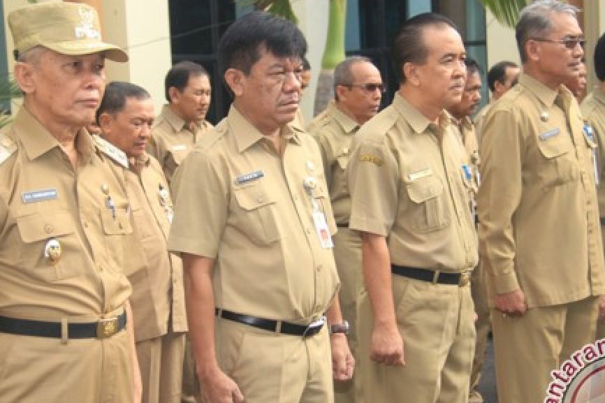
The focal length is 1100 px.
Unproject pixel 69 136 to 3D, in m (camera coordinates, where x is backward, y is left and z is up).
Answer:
(-3.20, 0.68, 0.19)

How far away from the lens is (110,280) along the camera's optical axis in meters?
3.13

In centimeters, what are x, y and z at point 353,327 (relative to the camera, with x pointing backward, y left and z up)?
(-610, -28, -70)

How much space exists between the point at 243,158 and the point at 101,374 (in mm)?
846

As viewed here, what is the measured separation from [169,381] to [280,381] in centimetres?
153

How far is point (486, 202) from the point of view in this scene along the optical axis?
461cm

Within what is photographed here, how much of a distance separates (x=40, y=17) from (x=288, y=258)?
1040 millimetres

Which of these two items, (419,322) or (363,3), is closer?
(419,322)

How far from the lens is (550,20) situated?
464cm

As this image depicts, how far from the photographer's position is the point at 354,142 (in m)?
4.31

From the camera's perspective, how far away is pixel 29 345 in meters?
3.00

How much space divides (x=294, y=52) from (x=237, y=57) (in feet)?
0.60

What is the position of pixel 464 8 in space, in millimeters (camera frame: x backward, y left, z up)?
(-15611, -2295, 2725)

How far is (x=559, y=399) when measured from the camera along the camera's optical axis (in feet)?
15.2

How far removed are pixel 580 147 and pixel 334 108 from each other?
206cm

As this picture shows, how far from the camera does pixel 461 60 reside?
13.9 feet

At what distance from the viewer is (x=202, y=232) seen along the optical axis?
3.41 meters

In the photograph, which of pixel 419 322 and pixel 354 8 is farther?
pixel 354 8

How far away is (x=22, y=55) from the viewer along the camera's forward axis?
123 inches

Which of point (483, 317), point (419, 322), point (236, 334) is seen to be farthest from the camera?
point (483, 317)

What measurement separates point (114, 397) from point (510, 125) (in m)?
2.17

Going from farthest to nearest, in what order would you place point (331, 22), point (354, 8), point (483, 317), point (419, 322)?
point (354, 8) → point (331, 22) → point (483, 317) → point (419, 322)

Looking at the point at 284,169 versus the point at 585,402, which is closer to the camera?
the point at 284,169
